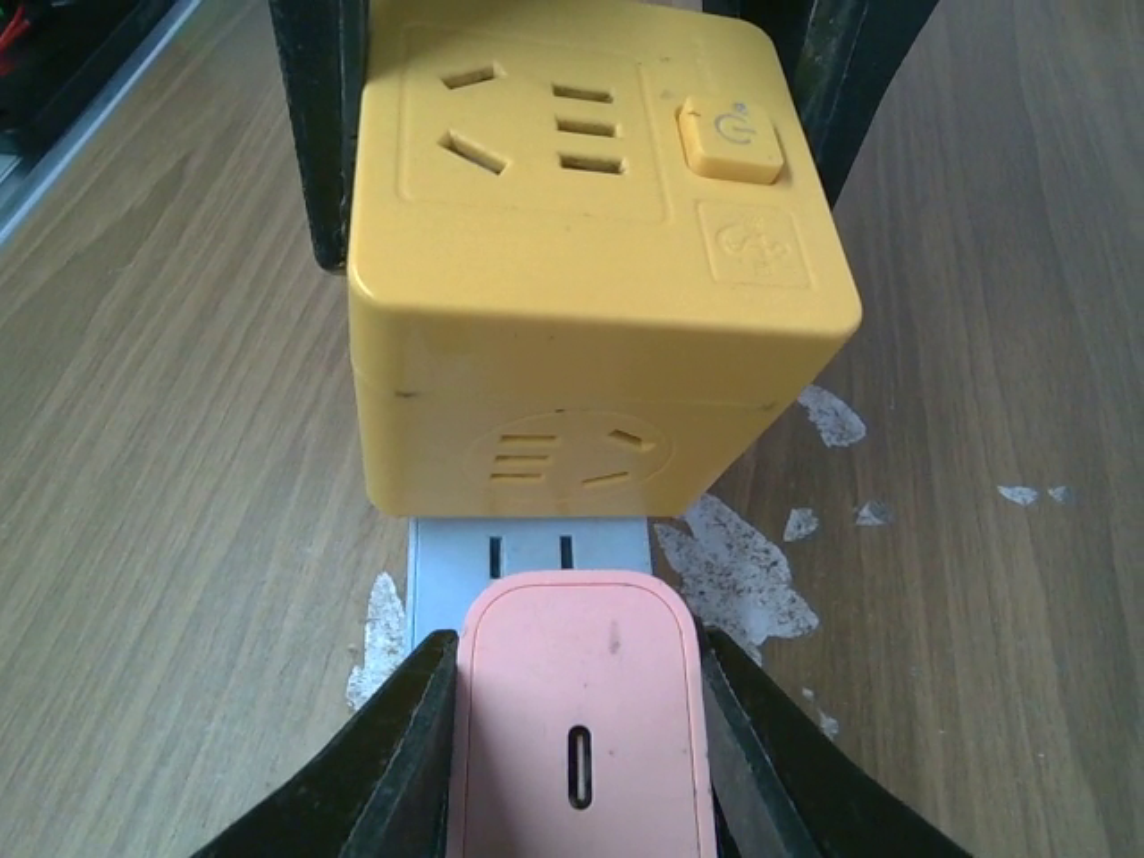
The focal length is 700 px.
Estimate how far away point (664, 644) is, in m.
0.079
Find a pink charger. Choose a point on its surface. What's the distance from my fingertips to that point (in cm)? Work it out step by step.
Where the fingertips would meet: pixel (578, 672), depth ≈ 9.6 cm
Pink charger: pixel (581, 737), depth ≈ 7.6 cm
Forward = object depth - fingertip depth = 7.6 - 9.6 = -2.0 cm
Right of the fingertips ≈ 0.0 cm
Down from the fingertips ≈ 0.1 cm
Distance = √(forward² + right² + down²) = √((-2.0)² + 0.0² + 0.1²) = 2.0 cm
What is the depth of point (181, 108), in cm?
27.2
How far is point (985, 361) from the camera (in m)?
0.200
